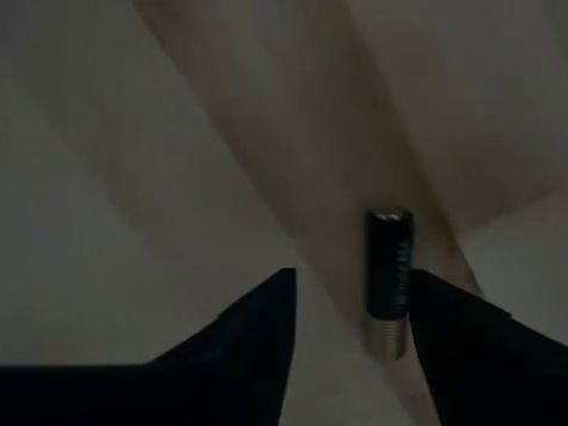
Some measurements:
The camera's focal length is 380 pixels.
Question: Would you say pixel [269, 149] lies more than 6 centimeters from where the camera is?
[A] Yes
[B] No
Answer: [A] Yes

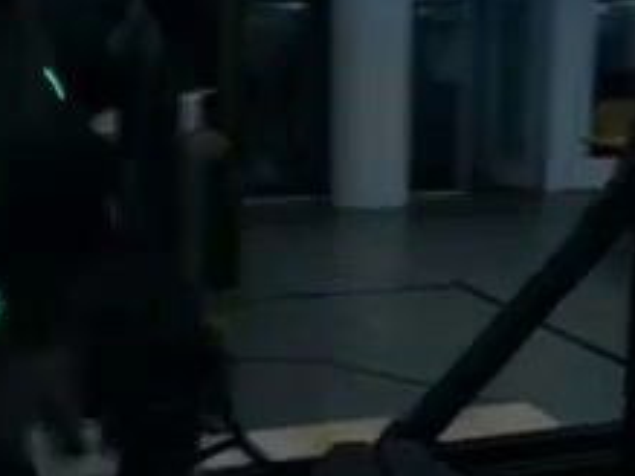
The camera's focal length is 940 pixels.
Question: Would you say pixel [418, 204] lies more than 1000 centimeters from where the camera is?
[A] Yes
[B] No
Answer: [B] No

